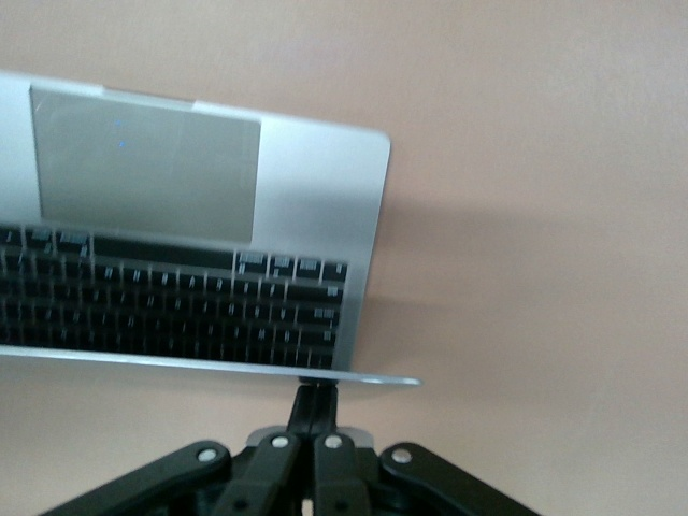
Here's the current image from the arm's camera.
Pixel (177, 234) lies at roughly 28cm from the camera.
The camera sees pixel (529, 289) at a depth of 33cm.
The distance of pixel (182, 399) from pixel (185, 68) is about 25cm.
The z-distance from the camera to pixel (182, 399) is 33cm.
